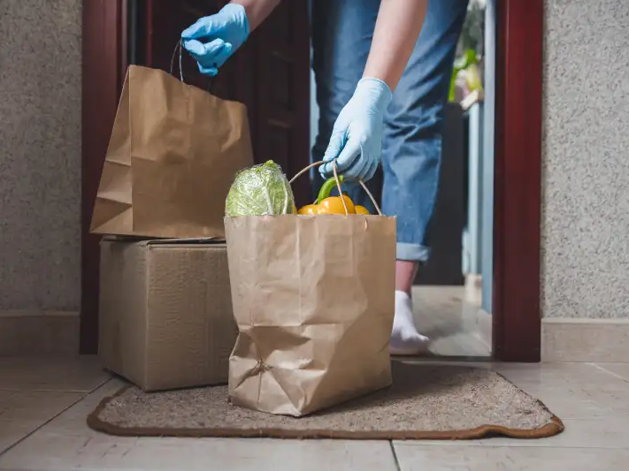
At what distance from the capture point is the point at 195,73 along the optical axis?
65.7 inches

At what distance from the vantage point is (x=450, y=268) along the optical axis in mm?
3427

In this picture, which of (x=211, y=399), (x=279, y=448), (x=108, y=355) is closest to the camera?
(x=279, y=448)

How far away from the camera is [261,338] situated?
0.98 metres

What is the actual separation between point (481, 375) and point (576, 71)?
80 cm

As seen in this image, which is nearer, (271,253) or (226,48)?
(271,253)

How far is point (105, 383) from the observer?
123 centimetres

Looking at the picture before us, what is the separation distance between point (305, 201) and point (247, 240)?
1174mm

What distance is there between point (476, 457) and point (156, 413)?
1.68ft

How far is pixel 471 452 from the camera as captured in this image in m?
0.85

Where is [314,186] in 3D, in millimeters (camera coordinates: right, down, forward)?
(0, -167, 2088)

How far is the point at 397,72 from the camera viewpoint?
152 centimetres

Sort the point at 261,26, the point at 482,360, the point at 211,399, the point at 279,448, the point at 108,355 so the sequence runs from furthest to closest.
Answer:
the point at 261,26, the point at 482,360, the point at 108,355, the point at 211,399, the point at 279,448

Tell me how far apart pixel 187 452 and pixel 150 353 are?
33 centimetres

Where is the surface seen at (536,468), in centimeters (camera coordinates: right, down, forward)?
(29, 30, 80)

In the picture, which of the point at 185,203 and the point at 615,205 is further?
the point at 615,205

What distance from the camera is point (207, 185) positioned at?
1.29m

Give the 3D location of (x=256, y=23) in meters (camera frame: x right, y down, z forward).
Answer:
(-0.16, -0.58, 1.67)

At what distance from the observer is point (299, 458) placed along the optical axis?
824 millimetres

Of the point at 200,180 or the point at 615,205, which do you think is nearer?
the point at 200,180

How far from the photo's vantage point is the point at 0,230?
149 cm

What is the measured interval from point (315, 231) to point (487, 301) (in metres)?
1.03

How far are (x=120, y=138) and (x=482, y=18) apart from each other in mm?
2142
